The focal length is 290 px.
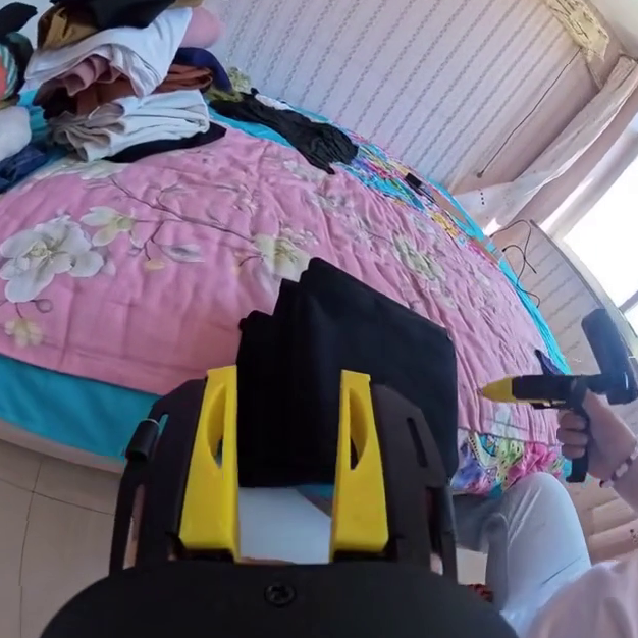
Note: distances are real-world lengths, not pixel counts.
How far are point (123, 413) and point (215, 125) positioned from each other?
84.2 centimetres

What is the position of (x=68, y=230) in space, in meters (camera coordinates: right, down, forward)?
(-0.351, -0.146, 0.310)

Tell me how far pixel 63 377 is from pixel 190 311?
177mm

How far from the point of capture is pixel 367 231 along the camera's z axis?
831 mm

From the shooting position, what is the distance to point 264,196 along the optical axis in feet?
2.07

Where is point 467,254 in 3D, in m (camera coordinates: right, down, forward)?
(0.709, -0.327, 1.291)

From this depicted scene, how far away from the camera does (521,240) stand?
2385 millimetres

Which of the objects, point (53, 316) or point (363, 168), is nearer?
point (53, 316)

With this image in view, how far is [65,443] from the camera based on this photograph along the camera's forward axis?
24.4 cm

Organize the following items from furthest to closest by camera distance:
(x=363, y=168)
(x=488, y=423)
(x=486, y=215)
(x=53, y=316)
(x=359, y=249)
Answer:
(x=486, y=215)
(x=363, y=168)
(x=359, y=249)
(x=488, y=423)
(x=53, y=316)

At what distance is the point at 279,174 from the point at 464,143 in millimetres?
2379

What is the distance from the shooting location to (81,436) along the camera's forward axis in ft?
0.82

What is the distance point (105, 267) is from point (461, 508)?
3.270 feet

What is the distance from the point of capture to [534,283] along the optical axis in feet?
7.18

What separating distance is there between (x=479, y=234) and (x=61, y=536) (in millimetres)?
2666

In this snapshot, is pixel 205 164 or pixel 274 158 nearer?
pixel 205 164

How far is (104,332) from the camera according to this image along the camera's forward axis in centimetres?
27.7

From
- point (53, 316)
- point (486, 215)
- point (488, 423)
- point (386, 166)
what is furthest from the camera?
point (486, 215)

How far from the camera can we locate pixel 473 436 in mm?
502

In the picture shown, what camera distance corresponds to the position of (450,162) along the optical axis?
238.1cm

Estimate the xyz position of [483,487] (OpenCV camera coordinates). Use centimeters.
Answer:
(41.3, 38.5, 55.8)

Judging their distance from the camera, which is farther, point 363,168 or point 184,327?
point 363,168

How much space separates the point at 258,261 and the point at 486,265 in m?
1.36
